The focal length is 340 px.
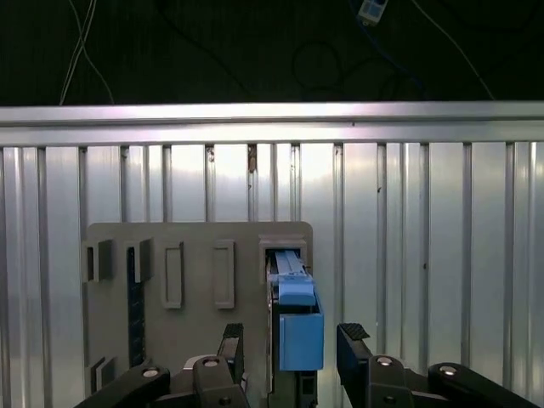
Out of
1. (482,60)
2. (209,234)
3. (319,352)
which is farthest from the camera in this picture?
(482,60)

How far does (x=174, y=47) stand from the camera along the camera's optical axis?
1.12 metres

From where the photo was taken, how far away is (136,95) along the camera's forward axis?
112.4 cm

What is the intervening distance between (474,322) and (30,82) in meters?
1.40

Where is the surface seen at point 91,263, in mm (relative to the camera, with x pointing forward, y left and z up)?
(287, 153, -47)

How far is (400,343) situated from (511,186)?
0.583 feet

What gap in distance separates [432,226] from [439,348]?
0.11 meters

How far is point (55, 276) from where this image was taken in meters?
0.32

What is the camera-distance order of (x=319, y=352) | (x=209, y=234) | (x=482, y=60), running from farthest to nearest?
(x=482, y=60) → (x=209, y=234) → (x=319, y=352)

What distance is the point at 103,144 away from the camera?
31.3 centimetres

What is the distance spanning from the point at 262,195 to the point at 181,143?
0.293ft

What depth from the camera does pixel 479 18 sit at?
109.7 centimetres

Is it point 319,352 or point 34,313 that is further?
point 34,313

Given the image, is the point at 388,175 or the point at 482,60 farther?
the point at 482,60

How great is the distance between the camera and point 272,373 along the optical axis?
158mm

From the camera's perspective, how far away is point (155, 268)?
0.996ft

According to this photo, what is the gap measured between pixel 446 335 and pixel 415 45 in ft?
3.52

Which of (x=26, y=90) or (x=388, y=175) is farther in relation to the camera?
(x=26, y=90)

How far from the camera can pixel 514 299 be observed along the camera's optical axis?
308mm

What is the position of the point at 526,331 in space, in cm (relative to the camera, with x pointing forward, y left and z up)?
(30.9, -23.8, -11.4)

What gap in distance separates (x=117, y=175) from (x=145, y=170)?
0.03m

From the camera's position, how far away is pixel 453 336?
310 mm

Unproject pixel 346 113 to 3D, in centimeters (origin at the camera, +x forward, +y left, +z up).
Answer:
(30.7, -7.0, 8.6)
